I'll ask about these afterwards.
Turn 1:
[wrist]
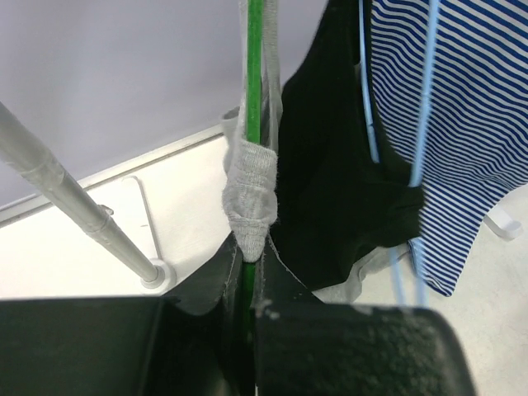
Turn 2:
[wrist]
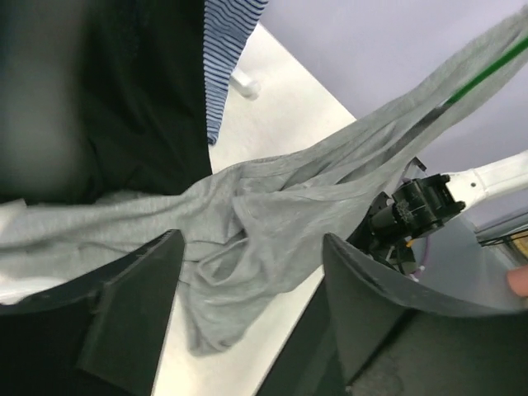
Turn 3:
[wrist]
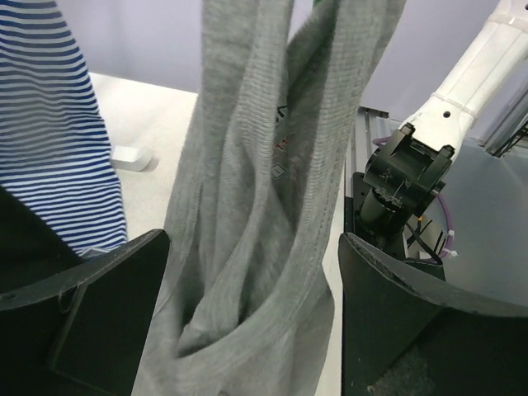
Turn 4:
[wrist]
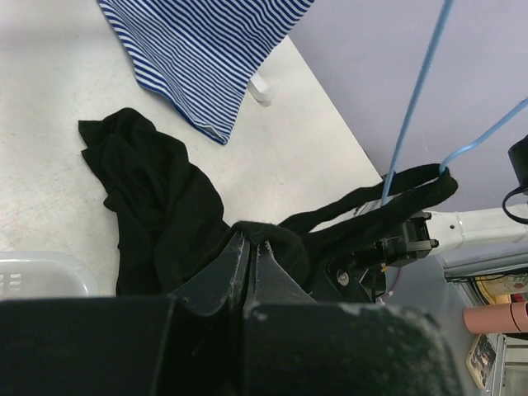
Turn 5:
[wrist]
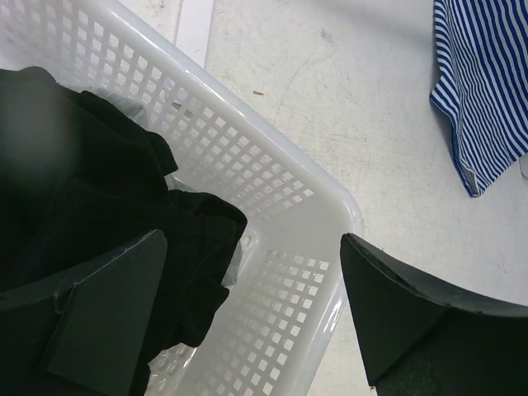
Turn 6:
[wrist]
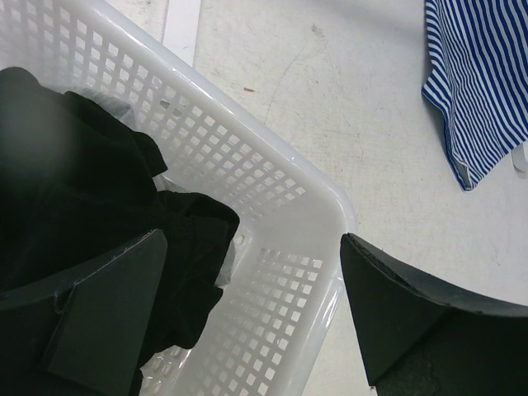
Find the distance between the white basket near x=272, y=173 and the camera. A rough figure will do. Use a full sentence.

Along the camera's viewing axis, the white basket near x=272, y=173 is 9 inches out.

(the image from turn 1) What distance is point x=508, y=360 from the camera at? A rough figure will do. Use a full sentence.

The range from the camera to point x=508, y=360 is 18 inches.

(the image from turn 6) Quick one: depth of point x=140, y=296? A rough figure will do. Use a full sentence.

The distance from the camera to point x=140, y=296 is 5 inches.

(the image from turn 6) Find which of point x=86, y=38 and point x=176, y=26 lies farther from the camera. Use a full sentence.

For point x=86, y=38 versus point x=176, y=26, the deeper object is point x=176, y=26.

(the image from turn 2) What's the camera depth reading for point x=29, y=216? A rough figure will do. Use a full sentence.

Along the camera's viewing axis, point x=29, y=216 is 13 inches out.

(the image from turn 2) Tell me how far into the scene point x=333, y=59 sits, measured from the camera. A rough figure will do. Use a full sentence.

Looking through the camera, point x=333, y=59 is about 30 inches away.

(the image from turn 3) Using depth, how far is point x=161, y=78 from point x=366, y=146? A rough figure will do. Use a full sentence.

Measured point to point, point x=161, y=78 and point x=366, y=146 are 17 inches apart.

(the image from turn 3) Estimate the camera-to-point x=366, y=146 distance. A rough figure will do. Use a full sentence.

Relative to the camera, point x=366, y=146 sits at a depth of 23 inches.

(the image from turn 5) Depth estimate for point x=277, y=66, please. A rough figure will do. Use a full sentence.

The estimated depth of point x=277, y=66 from the camera is 14 inches.

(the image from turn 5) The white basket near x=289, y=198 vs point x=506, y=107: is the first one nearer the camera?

yes

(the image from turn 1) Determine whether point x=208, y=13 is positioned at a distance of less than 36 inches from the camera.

yes

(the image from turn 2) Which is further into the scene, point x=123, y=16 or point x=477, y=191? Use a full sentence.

Given point x=123, y=16 and point x=477, y=191, the farther one from the lens is point x=477, y=191.

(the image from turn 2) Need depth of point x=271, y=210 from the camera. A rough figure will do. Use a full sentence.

The range from the camera to point x=271, y=210 is 17 inches.

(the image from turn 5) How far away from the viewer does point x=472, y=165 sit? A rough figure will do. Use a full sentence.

Seen from the camera, point x=472, y=165 lies at a depth of 18 inches.

